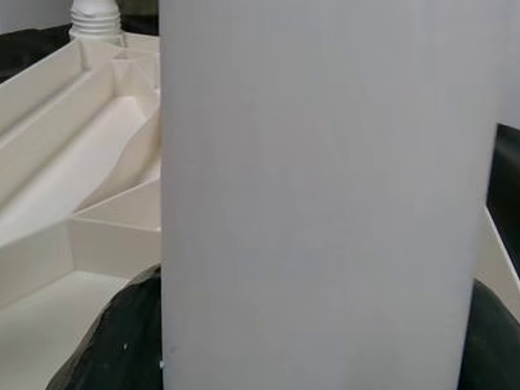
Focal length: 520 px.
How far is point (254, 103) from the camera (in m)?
0.054
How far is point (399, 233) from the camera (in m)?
0.055
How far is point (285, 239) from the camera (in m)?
0.054
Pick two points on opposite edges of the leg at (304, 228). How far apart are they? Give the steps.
Physical size ≈ 3.7 cm
Edge pixels: (161, 228), (479, 228)
Size in the image = 479 - 161 = 318 px
